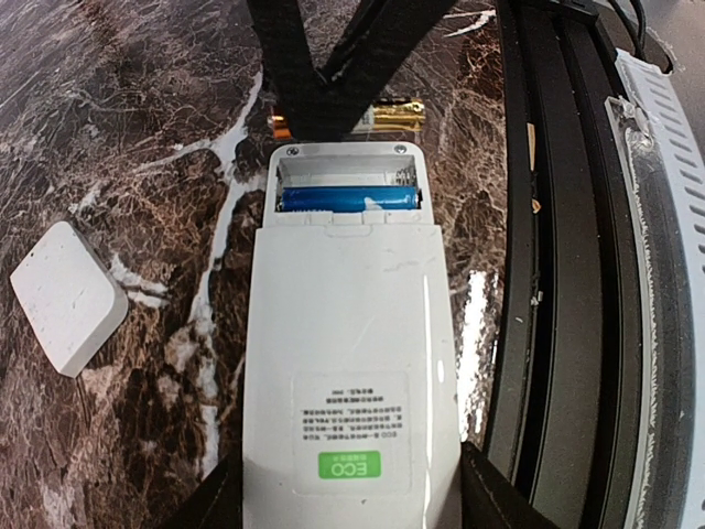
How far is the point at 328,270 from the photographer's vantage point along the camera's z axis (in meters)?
0.10

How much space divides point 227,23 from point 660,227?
24.9 centimetres

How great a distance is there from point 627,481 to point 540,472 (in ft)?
0.12

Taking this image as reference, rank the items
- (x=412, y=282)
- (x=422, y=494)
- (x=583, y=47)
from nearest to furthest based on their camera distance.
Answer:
1. (x=422, y=494)
2. (x=412, y=282)
3. (x=583, y=47)

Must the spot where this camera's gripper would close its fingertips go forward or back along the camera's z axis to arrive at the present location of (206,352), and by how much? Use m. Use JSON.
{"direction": "forward", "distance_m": 0.018}

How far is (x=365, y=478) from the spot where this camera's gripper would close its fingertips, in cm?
1.3

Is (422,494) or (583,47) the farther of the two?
(583,47)

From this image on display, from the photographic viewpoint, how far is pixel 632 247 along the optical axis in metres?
0.12

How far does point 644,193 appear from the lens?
0.13 m

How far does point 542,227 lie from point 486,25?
0.453 feet

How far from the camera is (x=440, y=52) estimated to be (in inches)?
6.57

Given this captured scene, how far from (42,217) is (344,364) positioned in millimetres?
152

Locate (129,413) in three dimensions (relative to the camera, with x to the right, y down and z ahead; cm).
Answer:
(-6.9, 4.8, 10.2)

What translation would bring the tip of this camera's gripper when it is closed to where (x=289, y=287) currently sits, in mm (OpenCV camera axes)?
(-17, -48, 9)

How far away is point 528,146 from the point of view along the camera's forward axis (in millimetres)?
142

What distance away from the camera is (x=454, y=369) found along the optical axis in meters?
0.09

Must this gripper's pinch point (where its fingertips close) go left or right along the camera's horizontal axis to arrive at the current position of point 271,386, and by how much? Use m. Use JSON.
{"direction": "left", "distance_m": 0.020}

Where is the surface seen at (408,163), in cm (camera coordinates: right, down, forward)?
(2.2, -3.5, 12.4)

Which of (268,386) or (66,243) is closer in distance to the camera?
(268,386)

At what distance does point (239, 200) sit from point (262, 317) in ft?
0.18

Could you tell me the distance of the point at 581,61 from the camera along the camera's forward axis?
6.63 inches

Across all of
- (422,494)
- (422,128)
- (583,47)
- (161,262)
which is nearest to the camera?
(422,494)

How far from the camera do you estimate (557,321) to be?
11.1 centimetres

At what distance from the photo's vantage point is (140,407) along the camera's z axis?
0.339ft

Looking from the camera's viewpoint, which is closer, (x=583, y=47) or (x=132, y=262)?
(x=132, y=262)

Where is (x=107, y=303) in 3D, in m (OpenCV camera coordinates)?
(-0.078, 0.012, 0.108)
